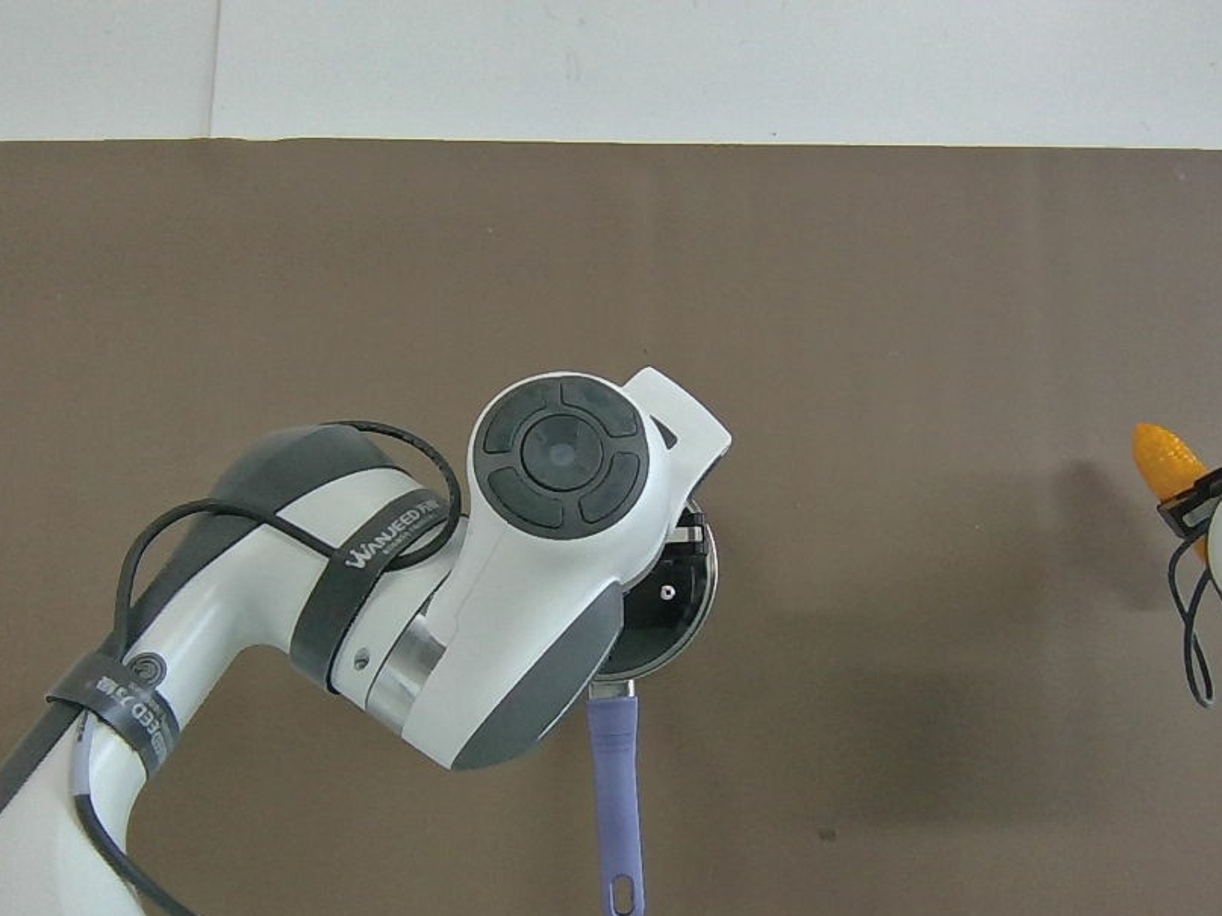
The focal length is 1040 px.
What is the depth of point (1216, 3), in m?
0.97
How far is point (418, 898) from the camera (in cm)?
84.2
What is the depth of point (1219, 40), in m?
0.96
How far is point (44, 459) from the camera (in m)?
0.88
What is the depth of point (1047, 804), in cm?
85.5
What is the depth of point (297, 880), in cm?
84.4
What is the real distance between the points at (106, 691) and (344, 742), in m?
0.48
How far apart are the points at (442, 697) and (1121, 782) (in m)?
0.66
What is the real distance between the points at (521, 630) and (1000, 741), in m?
0.58
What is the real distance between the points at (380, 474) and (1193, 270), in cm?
79.8
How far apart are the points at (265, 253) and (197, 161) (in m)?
0.11
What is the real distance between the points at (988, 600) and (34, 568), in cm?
80.0
